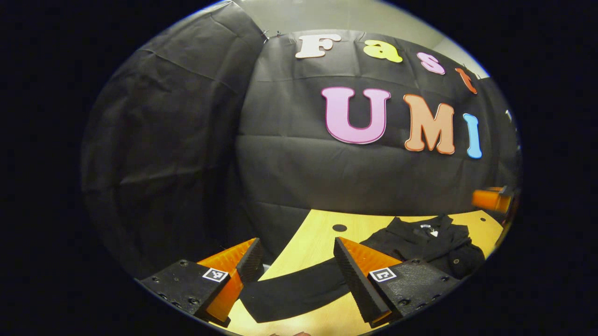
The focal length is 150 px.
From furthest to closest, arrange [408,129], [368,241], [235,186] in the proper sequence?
[235,186], [408,129], [368,241]

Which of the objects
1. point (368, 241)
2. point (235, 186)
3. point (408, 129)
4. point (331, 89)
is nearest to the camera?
point (368, 241)

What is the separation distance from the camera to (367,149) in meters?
0.57

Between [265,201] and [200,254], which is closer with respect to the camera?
[200,254]

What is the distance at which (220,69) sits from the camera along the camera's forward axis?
42.5 cm

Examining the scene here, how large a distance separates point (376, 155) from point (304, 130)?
1.125 ft

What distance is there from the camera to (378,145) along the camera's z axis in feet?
1.83

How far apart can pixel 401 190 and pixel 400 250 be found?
1.204 ft

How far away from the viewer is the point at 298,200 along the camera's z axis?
0.68 m

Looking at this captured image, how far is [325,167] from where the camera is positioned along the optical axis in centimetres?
63.8

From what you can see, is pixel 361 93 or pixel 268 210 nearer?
pixel 361 93

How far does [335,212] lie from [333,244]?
28.9cm

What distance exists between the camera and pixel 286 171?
2.229 feet

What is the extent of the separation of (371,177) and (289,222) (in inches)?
18.26

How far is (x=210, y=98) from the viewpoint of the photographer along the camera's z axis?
43.5cm

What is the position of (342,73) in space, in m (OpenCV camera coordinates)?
(0.217, -0.550, 0.569)

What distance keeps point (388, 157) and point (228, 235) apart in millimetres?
875

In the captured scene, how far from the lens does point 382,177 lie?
573mm

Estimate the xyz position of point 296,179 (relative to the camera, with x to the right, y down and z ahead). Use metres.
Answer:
(-0.009, 0.053, 0.672)

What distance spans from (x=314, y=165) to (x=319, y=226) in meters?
0.30

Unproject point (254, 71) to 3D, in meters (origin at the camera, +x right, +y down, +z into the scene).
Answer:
(-0.269, -0.676, 0.682)

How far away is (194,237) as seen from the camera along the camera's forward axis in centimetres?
38.6

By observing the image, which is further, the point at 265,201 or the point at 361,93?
the point at 265,201
